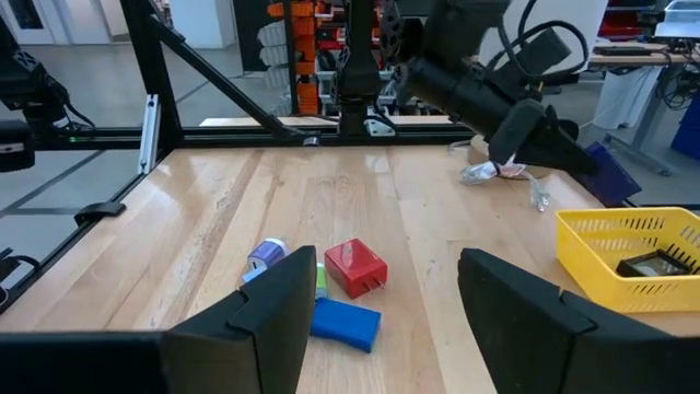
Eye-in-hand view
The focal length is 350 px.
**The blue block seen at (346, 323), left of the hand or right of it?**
left

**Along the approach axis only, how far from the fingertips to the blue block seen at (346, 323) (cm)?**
16.3 centimeters

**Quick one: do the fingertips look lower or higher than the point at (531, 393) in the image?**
higher

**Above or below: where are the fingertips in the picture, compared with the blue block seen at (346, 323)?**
above

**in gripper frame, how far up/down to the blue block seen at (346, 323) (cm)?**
down by 16.1 centimeters

